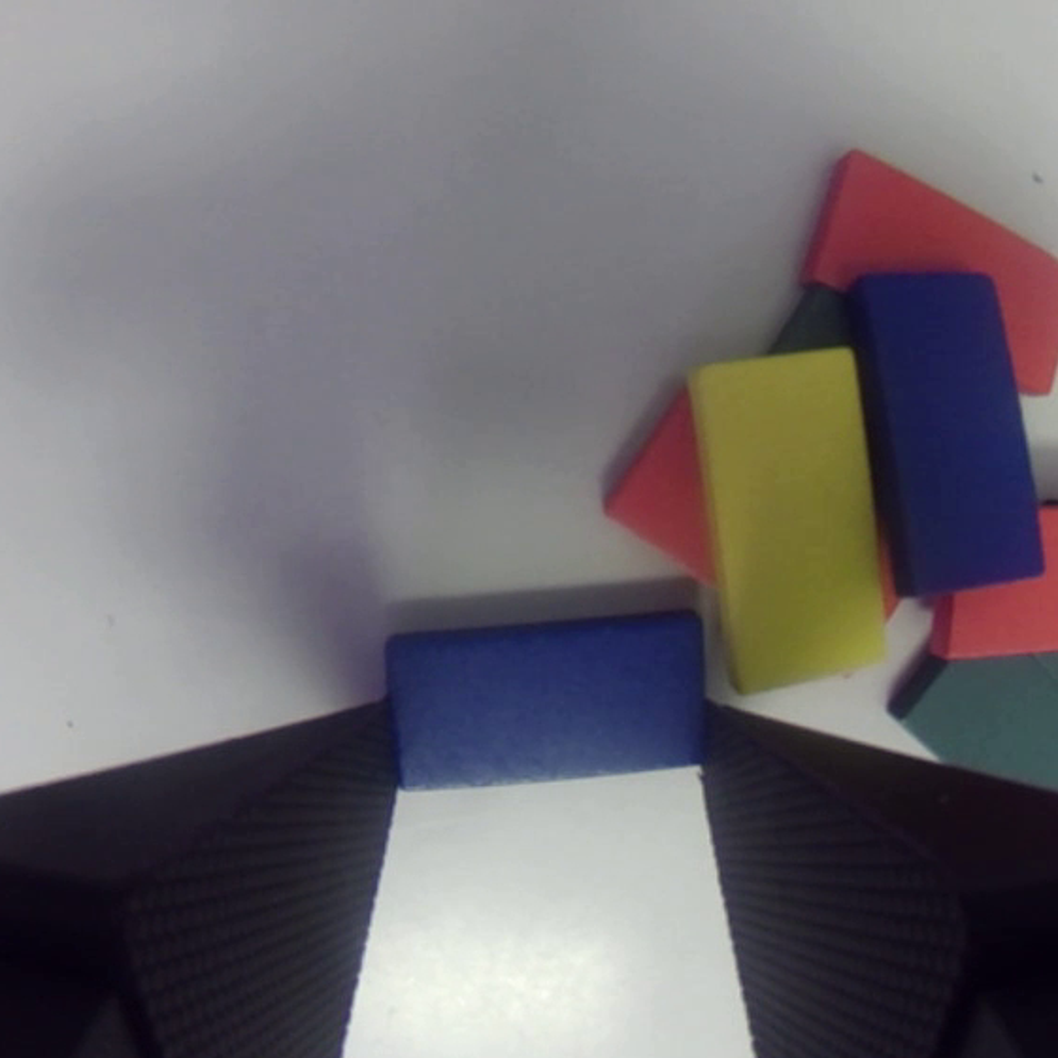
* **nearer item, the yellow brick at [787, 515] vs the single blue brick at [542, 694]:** The yellow brick.
